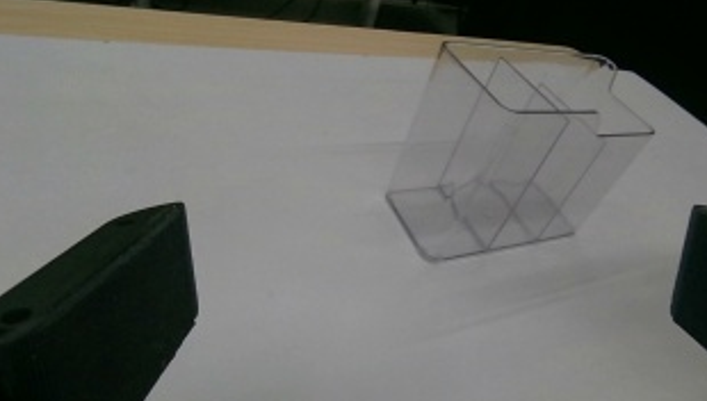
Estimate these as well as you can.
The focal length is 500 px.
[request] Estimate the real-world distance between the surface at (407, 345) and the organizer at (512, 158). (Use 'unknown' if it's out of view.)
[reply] 10.1 cm.
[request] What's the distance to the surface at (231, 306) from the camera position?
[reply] 22.6 cm.
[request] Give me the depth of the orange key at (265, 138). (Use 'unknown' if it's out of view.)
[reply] unknown
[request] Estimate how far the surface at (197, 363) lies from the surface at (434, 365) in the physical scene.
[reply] 10.3 cm.
